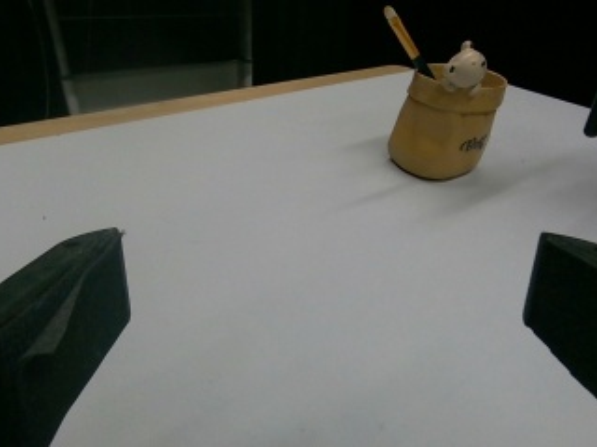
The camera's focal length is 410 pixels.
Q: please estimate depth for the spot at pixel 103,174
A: 313 millimeters
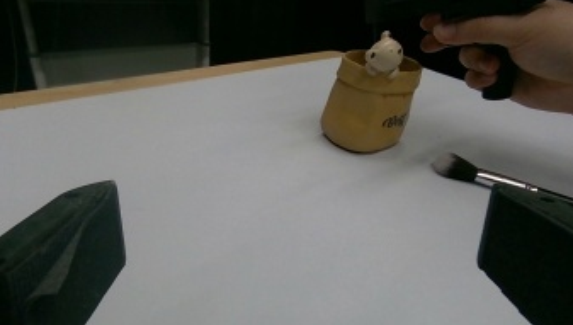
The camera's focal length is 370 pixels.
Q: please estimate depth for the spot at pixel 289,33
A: 1681 millimeters
